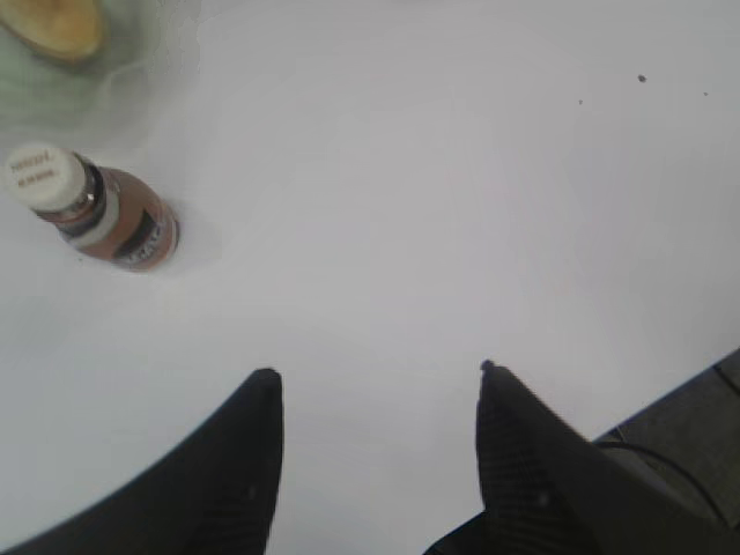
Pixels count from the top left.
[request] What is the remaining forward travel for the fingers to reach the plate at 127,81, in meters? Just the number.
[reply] 0.357
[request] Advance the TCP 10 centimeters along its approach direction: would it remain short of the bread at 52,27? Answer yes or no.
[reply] yes
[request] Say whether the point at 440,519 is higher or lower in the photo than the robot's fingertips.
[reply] lower
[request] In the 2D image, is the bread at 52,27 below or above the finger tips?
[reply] above
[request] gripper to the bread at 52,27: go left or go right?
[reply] left
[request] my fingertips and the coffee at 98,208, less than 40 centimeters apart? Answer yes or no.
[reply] yes
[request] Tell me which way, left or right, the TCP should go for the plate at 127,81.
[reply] left
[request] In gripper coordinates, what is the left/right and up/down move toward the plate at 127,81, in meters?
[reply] 0.191 left, 0.042 up
